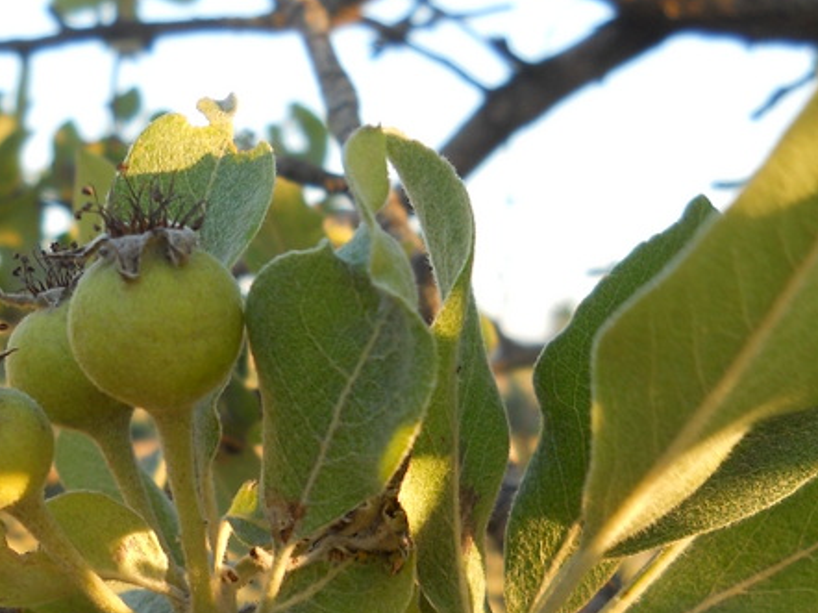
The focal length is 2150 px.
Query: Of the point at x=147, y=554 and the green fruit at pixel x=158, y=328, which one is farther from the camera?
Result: The point at x=147, y=554 is the farther one.
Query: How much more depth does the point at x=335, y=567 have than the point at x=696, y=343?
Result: 1.2 inches, approximately.
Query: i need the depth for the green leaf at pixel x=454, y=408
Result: I'd say 7.9 inches.
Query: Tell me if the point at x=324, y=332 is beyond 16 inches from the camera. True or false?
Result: false
